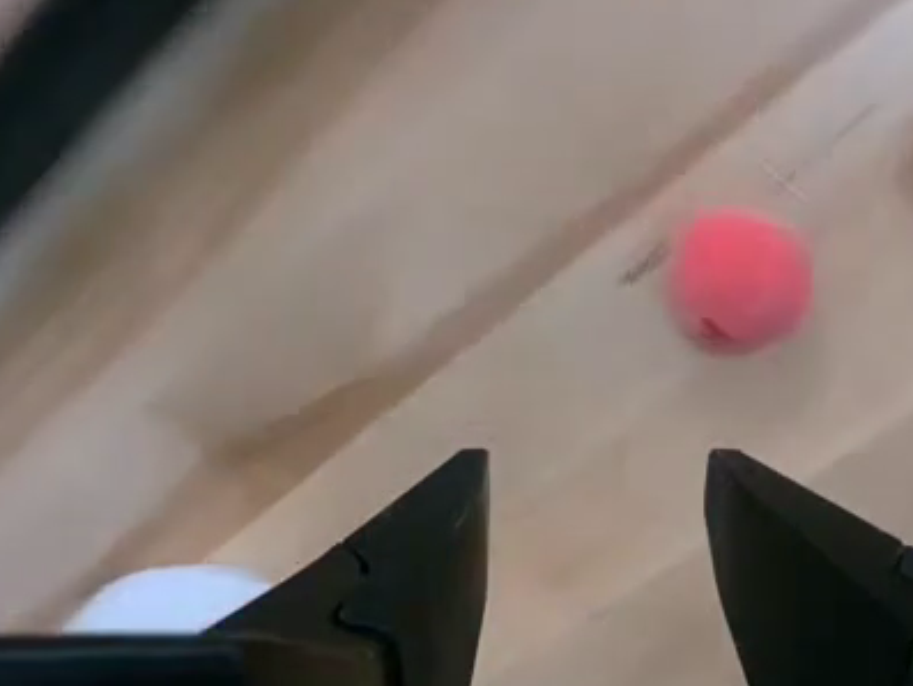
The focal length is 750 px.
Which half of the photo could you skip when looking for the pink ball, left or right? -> Left
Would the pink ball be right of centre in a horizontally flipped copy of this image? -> No
